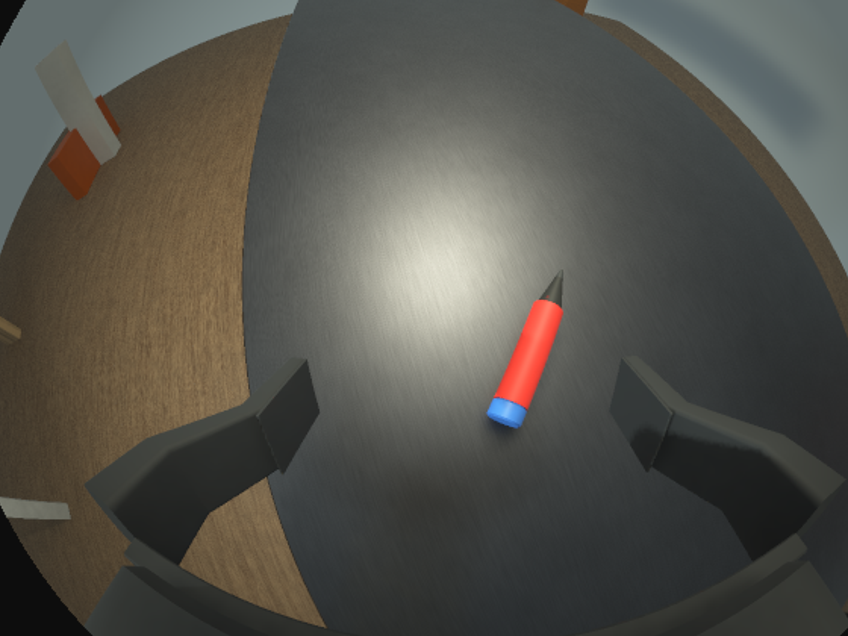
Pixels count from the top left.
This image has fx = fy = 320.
you're the gripper. is the marker at (529, 358) less than 4 cm from your fingertips? True or false?
false

Which way is the surface at (815, 349) from the gripper, left or right?
right

How does the arm need to move the fingertips, in the gripper frame, to reach the surface at (417, 289) (cm)?
2.7 left, then 1.0 up, then 8.8 forward

